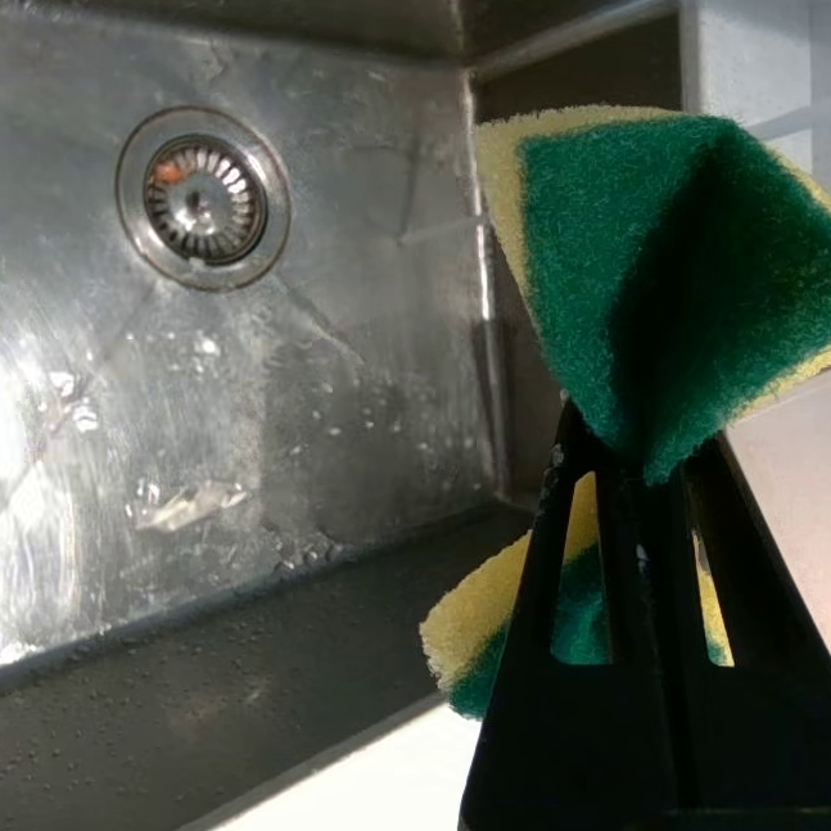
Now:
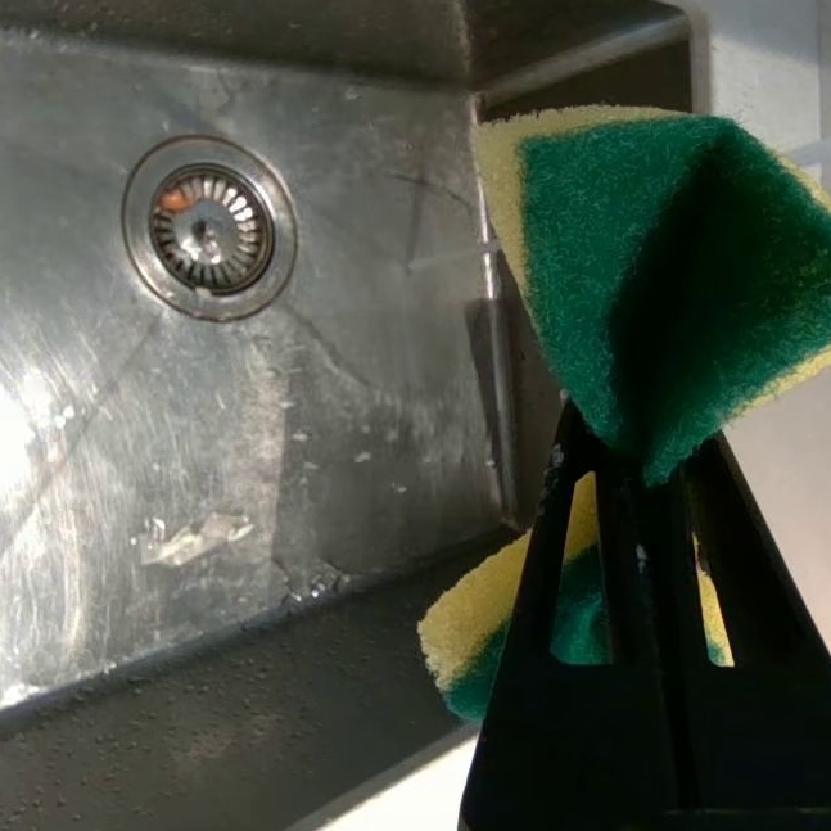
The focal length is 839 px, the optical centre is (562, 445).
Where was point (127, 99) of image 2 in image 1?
[121, 70]
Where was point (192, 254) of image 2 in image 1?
[185, 225]
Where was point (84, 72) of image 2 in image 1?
[78, 42]
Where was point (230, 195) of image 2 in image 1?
[223, 167]
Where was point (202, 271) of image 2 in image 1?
[195, 242]
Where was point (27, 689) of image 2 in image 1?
[24, 647]
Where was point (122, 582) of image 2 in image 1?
[117, 546]
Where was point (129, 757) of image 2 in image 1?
[121, 712]
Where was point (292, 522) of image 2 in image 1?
[284, 490]
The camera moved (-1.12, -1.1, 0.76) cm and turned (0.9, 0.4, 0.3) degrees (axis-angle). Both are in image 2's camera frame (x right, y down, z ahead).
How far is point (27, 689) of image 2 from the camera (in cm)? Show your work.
Same point in image 1: (24, 647)
Lens distortion: small
Corrected for the turn = (24, 647) rotated by (-0.9, -0.4, -0.3) degrees = (15, 665)
Parallax in y = 665 - 689 = -24 px
Pixels from centre = 665 - 445 = 220 px
Depth = (focal length × move down - pixels from centre × move ahead) / parallax = (839 × (-1.1) - 220 × 0.76) / (-24) = (-922.9 - 167.2) / (-24) = -1090.1 / (-24) = 45.4 cm
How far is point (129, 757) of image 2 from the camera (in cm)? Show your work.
Same point in image 1: (121, 712)
Lens distortion: small
Corrected for the turn = (121, 712) rotated by (-0.9, -0.4, -0.3) degrees = (113, 730)
Parallax in y = 730 - 757 = -27 px
Pixels from centre = 730 - 445 = 285 px
Depth = (focal length × move down - pixels from centre × move ahead) / parallax = (839 × (-1.1) - 285 × 0.76) / (-27) = (-922.9 - 216.6) / (-27) = -1139.5 / (-27) = 42.2 cm
